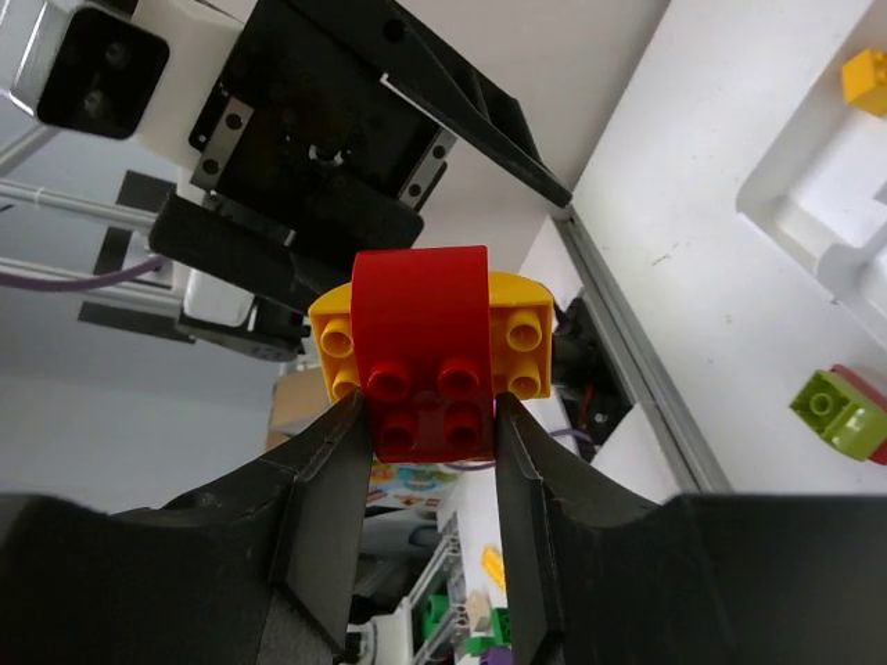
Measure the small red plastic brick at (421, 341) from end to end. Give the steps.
True size ~ 5.4 cm
Opposite edges: (418, 250), (425, 462)
Size in the image = sqrt((425 - 418)**2 + (462 - 250)**2) = 212 px
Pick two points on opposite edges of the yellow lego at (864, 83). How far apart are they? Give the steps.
True size ~ 3.7 cm
Opposite edges: (864, 51), (864, 110)
Size in the image = 110 - 51 = 59 px
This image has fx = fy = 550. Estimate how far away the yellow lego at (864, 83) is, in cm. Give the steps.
Distance = focal length * true size / size in the image = 550 * 3.7 / 59 = 34.5 cm
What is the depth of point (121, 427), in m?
2.693
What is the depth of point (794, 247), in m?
0.398
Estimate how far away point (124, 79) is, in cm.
18.7
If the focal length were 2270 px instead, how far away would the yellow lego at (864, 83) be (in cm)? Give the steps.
Distance = focal length * true size / size in the image = 2270 * 3.7 / 59 = 142.4 cm
